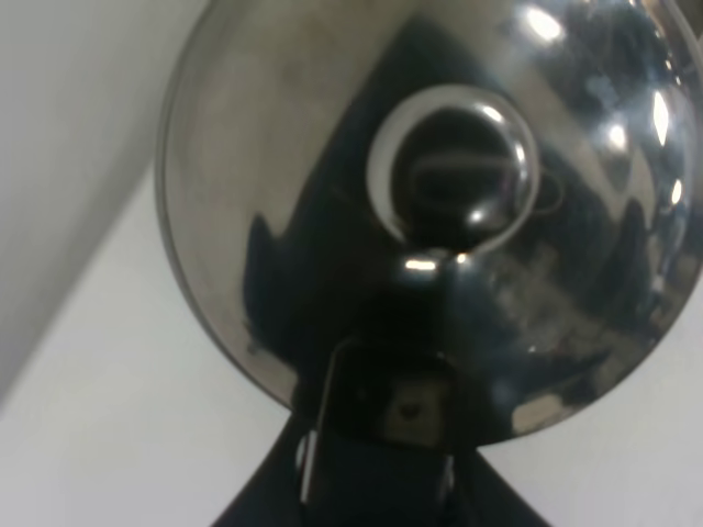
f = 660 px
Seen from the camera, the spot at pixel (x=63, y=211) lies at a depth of 299 mm.
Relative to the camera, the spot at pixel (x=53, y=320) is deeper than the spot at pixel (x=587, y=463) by 69 mm.
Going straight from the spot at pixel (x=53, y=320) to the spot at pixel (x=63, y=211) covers 49 mm.
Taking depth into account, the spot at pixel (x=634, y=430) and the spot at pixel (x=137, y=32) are 250 mm apart.
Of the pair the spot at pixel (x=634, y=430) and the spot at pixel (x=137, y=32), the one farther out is the spot at pixel (x=137, y=32).
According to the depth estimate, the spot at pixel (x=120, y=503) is 288 mm from the camera.
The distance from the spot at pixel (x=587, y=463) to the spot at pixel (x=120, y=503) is 192 mm.
